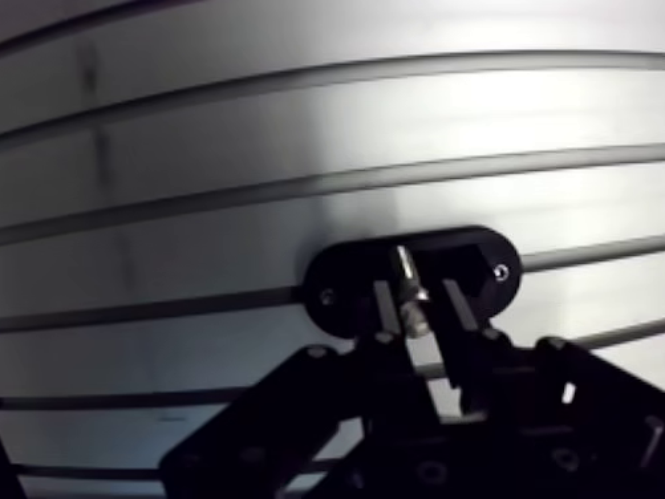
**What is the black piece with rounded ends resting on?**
It is resting on the silvery, grooved metal surface.

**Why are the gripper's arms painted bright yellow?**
They aren't yellow; the gripper's arms are black.

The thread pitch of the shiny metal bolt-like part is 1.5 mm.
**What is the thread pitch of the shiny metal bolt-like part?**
1.5 mm

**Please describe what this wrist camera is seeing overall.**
A black gripper reaches in from the bottom of the view, with a shiny metal bolt-like part at its fingertips. Beyond it, a black piece with rounded ends sits on a silvery metal surface crossed by long parallel grooves. The right side of the surface is brightly lit, while the left side is darker.

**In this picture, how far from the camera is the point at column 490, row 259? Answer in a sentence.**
The point at column 490, row 259 is at a depth of 22.9 cm.

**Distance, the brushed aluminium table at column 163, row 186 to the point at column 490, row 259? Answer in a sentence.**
The segment joining the brushed aluminium table at column 163, row 186 and the point at column 490, row 259 has a length of 15.7 cm.

